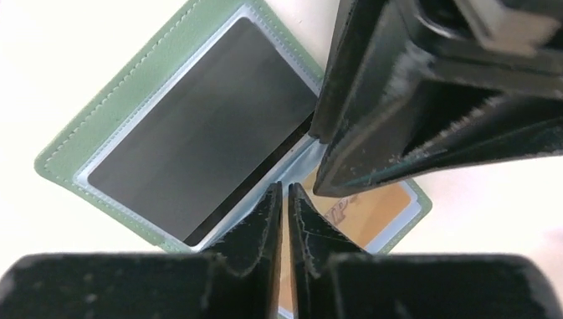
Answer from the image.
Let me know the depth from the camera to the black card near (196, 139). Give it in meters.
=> roughly 0.14m
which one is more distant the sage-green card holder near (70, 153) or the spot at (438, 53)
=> the sage-green card holder near (70, 153)
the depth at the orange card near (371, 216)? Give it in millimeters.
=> roughly 180mm
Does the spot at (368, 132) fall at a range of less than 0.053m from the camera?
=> no
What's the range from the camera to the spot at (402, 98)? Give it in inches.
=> roughly 3in
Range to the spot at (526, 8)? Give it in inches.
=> roughly 2in
